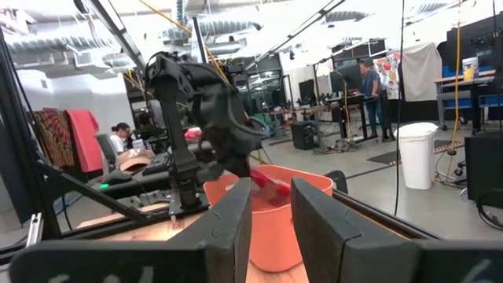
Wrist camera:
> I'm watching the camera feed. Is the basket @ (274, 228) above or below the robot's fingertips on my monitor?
below
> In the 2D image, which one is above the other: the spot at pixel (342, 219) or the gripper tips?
the gripper tips
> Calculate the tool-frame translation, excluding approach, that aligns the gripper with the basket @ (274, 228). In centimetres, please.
2.7 cm right, 21.0 cm down
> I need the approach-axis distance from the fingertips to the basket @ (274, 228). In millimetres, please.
around 230 mm
